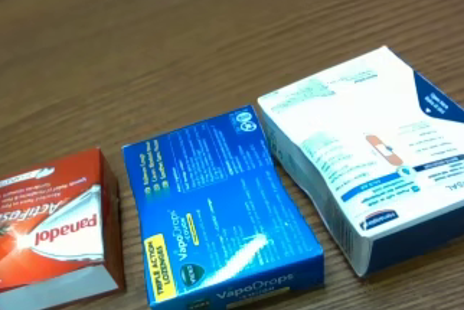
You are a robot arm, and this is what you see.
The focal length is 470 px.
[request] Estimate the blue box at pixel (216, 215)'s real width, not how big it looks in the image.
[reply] 7.4 cm
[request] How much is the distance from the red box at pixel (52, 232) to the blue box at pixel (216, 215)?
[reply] 9.2 cm
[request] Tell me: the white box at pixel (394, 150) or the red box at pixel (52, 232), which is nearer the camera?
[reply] the white box
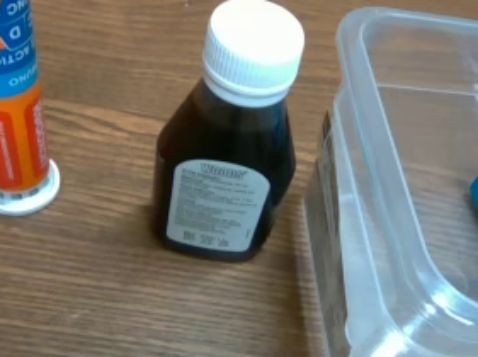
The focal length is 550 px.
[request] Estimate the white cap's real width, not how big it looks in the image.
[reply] 2.9 cm
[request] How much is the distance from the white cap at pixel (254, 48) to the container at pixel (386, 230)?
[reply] 6.4 cm
